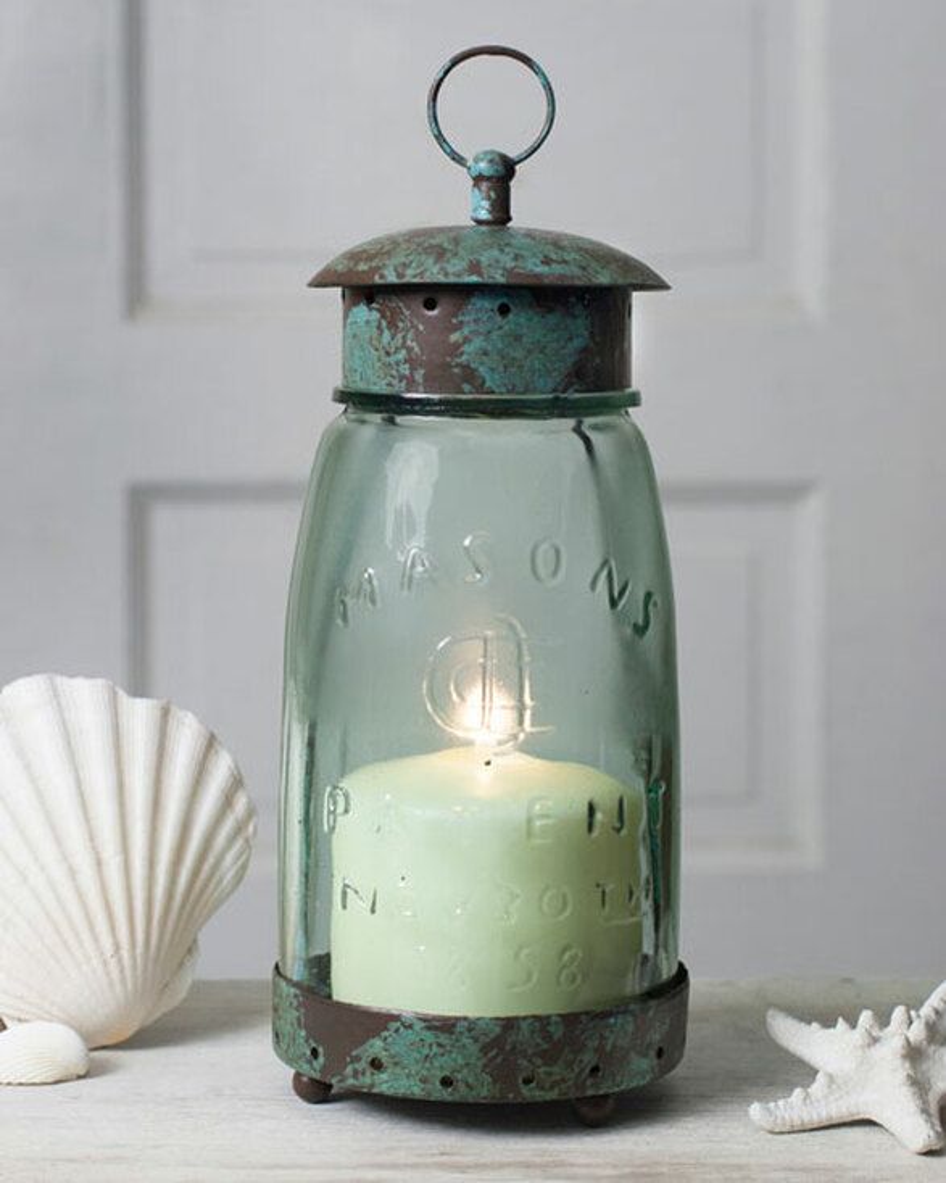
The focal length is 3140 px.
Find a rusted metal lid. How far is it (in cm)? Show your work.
Pixel: (487, 261)
Endpoints: (326, 265), (668, 284)
Size in pixels = sqrt((668 - 326)**2 + (284 - 265)**2) = 343 px
Real size ~ 8.3 cm
Distance from the camera = focal length * real size / size in pixels = 3140 * 8.3 / 343 = 76.0 cm
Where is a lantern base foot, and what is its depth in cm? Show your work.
Pixel: (479, 1050)
Endpoints: (276, 1043), (682, 1053)
Size in pixels = sqrt((682 - 276)**2 + (1053 - 1043)**2) = 406 px
Real size ~ 10.0 cm
Distance from the camera = focal length * real size / size in pixels = 3140 * 10.0 / 406 = 77.3 cm
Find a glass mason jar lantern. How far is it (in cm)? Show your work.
Pixel: (484, 684)
Endpoints: (476, 1095), (492, 47)
Size in pixels = sqrt((492 - 476)**2 + (1095 - 47)**2) = 1048 px
Real size ~ 26.1 cm
Distance from the camera = focal length * real size / size in pixels = 3140 * 26.1 / 1048 = 78.2 cm
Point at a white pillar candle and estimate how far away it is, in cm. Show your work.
Pixel: (484, 884)
Endpoints: (332, 877), (638, 890)
Size in pixels = sqrt((638 - 332)**2 + (890 - 877)**2) = 306 px
Real size ~ 7.5 cm
Distance from the camera = focal length * real size / size in pixels = 3140 * 7.5 / 306 = 77.0 cm
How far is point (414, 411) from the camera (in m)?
0.774
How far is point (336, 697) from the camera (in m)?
0.794
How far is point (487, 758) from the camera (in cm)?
77.9
